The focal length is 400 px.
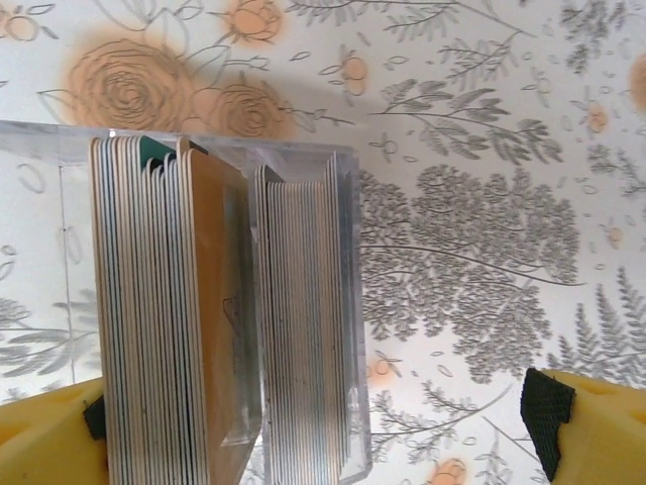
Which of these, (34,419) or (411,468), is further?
(411,468)

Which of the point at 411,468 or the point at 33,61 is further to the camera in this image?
the point at 411,468

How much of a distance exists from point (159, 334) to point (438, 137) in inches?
6.01

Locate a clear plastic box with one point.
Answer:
(352, 304)

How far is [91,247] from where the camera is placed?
0.451 ft

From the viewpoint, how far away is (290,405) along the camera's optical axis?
0.297ft

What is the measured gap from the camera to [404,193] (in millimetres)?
178

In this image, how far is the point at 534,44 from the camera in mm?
202

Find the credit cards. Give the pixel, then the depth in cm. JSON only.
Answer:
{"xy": [142, 323], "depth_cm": 7.4}

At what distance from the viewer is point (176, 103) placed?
0.480 ft

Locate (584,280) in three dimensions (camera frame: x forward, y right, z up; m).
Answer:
(0.215, 0.143, -0.021)

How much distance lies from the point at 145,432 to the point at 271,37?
145 millimetres

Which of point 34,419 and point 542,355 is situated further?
point 542,355

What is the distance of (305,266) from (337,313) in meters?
0.014

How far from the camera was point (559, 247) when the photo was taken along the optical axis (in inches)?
8.22

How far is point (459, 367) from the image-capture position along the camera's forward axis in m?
0.188

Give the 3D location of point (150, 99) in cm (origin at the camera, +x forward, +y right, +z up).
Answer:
(14.4, -6.4, 5.2)

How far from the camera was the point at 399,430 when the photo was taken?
17.8 cm

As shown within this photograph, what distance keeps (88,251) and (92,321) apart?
25mm
